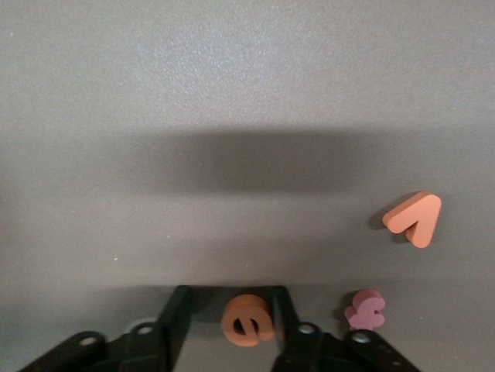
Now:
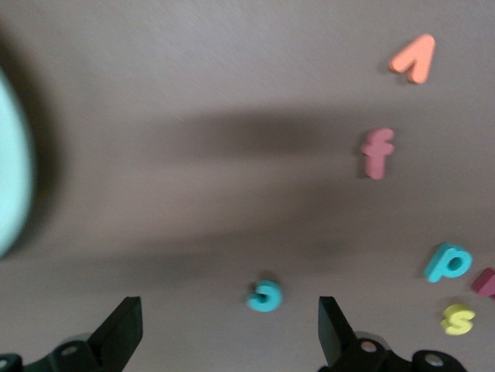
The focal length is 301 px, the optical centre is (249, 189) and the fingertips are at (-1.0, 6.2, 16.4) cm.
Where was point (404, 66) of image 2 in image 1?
[402, 227]
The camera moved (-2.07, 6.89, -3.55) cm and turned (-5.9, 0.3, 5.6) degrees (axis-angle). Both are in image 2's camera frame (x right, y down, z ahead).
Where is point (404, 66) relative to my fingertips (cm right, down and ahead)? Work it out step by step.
Same point in image 1: (402, 227)
Lens distortion: small
Corrected for the turn = (402, 227) rotated by (5.9, -0.3, -5.6) degrees = (401, 181)
Shift in y = 181 - 66 = 115 px
Pixels from centre = 181 - 189 = -8 px
Depth = (focal length × move down - pixels from centre × move ahead) / shift = (301 × 6.89 - (-8) × (-3.55)) / 115 = (2073.89 - 28.4) / 115 = 2045.49 / 115 = 17.8 cm
Right of the camera = (x - centre x) × depth / focal length = (404 - 249) × 17.8 / 301 = 9.2 cm
Down from the camera = (y - centre y) × depth / focal length = (66 - 189) × 17.8 / 301 = -7.3 cm
From the fingertips = (right, down, depth) - fingertips = (9.2, -7.3, 17.8) - (-1.0, 6.2, 16.4) = (10.2, -13.5, 1.4) cm
Between the fingers? no
